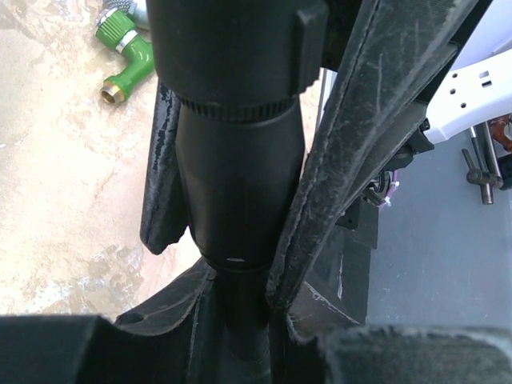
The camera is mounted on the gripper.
In this image, the green hose nozzle at <117, 35> sits on the gripper's left.
In this image, the depth of the green hose nozzle at <117, 35> is roughly 35 cm.
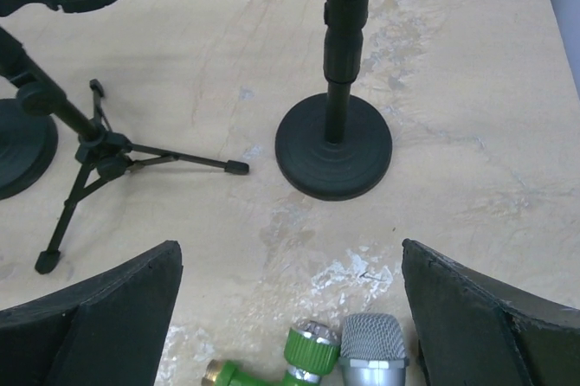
In this image, the green hose nozzle at <312, 342> sits on the gripper's right.
In this image, the depth of the green hose nozzle at <312, 342> is roughly 26 cm.
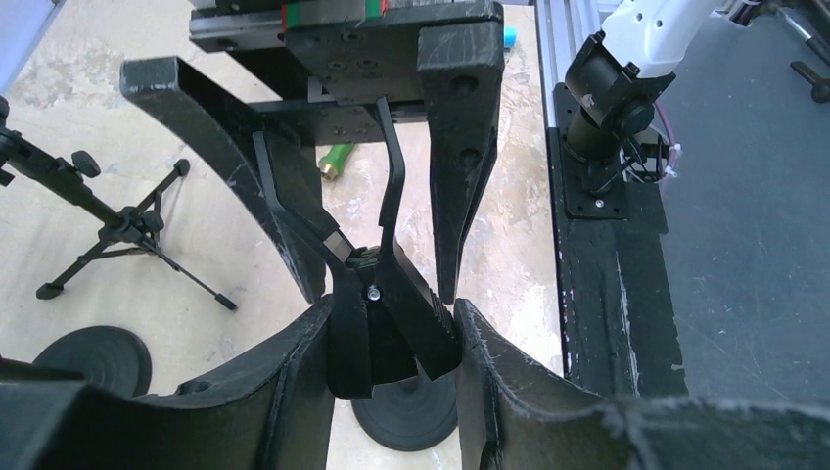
In this image, the tripod at <133, 225> sits on the gripper's left.
In this image, the depth of the tripod at <133, 225> is roughly 39 cm.
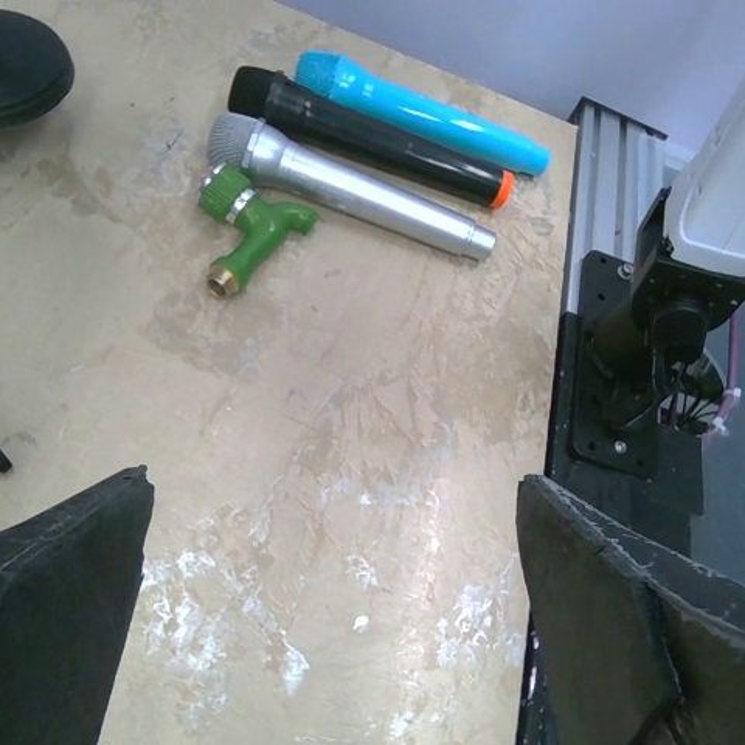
In this image, the black microphone at <329, 128> sits on the gripper's left.
In this image, the depth of the green hose nozzle at <266, 221> is roughly 49 cm.
